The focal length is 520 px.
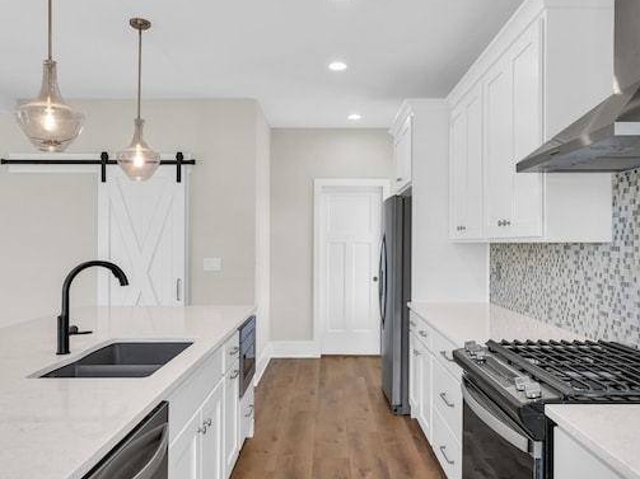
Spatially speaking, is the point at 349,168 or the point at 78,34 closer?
the point at 78,34

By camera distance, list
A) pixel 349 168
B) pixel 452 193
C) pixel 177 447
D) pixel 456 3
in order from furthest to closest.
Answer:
pixel 349 168 → pixel 452 193 → pixel 456 3 → pixel 177 447

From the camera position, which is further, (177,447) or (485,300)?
(485,300)

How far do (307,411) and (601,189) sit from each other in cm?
273

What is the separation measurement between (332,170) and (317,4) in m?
3.10

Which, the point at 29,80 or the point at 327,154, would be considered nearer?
the point at 29,80

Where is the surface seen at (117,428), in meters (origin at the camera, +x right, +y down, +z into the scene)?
(-0.46, 0.43, 1.18)

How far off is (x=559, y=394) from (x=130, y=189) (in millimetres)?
4105

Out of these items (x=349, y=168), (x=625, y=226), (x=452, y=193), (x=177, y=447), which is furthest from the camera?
(x=349, y=168)

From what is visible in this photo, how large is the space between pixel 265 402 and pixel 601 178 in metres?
3.08

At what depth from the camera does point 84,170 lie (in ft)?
15.5

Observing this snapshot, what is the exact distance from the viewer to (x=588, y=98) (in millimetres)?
2164

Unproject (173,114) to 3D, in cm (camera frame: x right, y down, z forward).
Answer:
(-135, -115, 475)

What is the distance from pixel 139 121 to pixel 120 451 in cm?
239

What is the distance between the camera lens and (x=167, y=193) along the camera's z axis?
4715mm

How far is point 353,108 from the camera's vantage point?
5.06m

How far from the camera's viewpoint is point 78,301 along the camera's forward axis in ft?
15.7

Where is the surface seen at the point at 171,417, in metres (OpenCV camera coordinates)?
(-0.47, 0.56, 1.62)

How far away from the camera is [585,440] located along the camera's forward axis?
123 centimetres

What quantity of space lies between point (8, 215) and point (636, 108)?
4.99 m

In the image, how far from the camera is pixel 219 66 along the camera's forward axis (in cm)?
387

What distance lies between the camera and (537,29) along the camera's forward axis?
221 centimetres

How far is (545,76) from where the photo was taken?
2.16 metres
